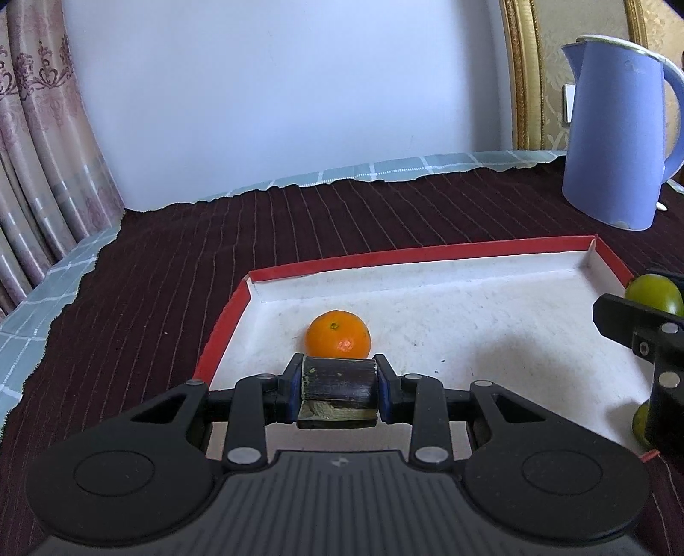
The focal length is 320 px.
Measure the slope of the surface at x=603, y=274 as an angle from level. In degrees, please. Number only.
70

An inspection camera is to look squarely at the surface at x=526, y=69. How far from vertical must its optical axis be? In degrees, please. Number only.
89

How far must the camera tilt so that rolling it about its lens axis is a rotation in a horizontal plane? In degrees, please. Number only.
53

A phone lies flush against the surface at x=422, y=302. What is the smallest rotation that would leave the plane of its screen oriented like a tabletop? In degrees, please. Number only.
2

